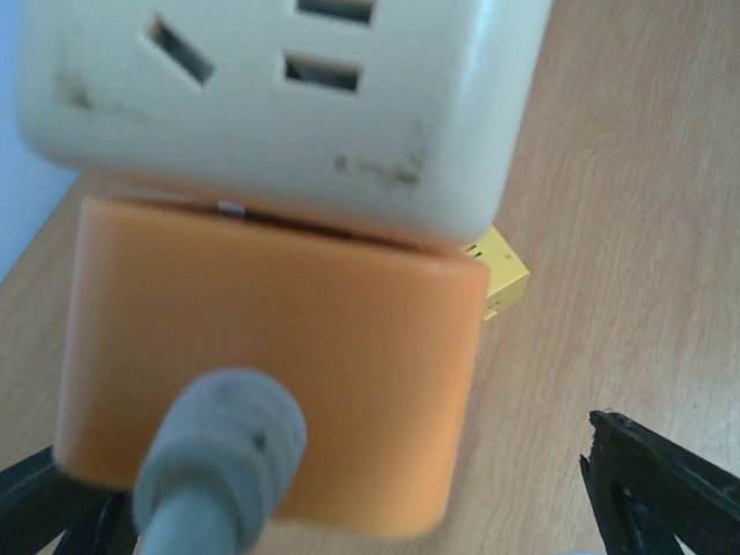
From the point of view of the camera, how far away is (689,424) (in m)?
0.29

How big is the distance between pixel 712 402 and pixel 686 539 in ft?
0.94

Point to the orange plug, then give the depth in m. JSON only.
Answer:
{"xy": [269, 369], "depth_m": 0.051}

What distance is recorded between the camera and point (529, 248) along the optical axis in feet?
1.16

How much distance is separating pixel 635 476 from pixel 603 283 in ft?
0.94

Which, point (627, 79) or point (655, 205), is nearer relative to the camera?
point (655, 205)

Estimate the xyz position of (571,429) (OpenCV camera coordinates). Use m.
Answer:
(0.133, 0.101, 0.301)

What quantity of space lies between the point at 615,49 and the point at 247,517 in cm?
49.1

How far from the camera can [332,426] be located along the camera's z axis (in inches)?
2.03

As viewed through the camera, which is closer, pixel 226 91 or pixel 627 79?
pixel 226 91

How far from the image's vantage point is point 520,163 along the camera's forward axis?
0.38 metres

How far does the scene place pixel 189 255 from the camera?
0.05 m

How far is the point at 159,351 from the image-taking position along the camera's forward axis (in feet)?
0.17

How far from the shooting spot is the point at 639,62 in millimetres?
400

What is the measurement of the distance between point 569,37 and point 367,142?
0.47 m

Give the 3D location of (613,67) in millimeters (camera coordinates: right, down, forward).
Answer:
(217, -187, 403)

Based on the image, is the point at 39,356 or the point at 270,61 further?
the point at 39,356

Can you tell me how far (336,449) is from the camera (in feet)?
0.17
